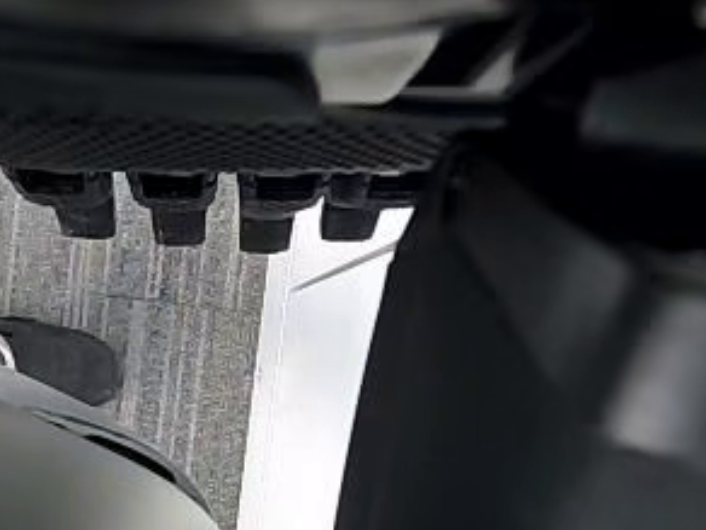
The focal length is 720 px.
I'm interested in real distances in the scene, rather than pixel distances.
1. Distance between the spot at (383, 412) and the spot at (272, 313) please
That's roughly 53.6 centimeters.
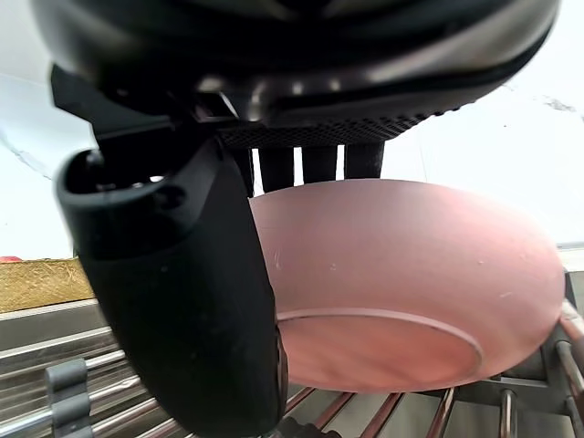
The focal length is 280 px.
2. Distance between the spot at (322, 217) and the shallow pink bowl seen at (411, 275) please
That's roughly 3.4 centimeters.
